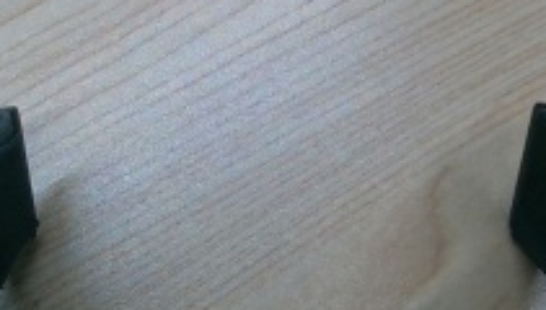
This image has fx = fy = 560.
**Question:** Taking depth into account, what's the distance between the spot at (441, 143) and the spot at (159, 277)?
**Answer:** 5.8cm

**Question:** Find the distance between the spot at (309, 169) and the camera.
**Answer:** 10.4cm

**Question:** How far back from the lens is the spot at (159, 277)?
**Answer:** 9.5cm

